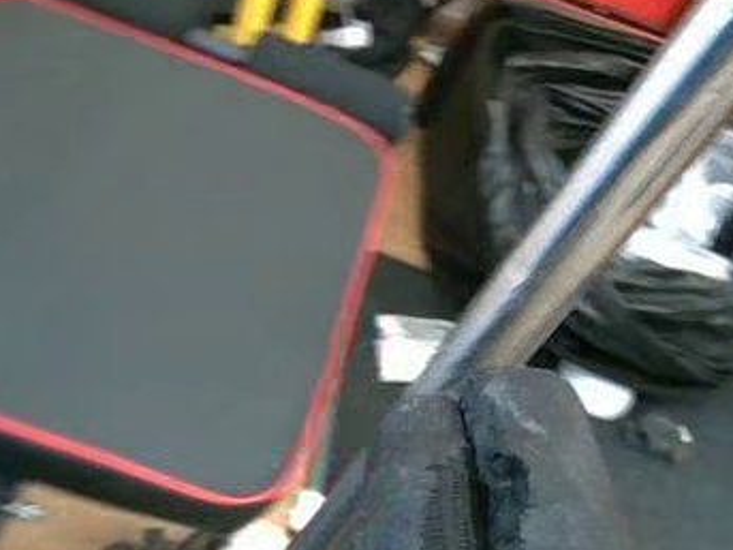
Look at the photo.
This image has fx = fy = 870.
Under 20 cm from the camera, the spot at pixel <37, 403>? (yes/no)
no
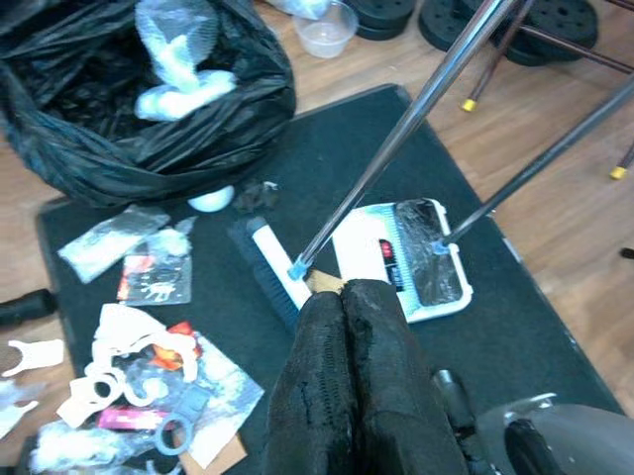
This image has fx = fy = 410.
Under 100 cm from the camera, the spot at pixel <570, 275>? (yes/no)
yes
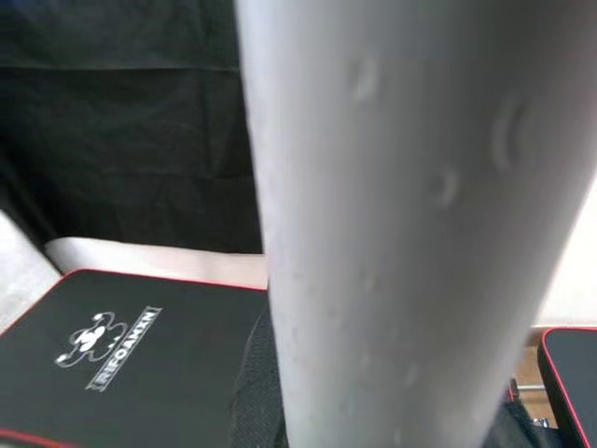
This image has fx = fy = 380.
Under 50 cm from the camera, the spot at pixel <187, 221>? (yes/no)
no
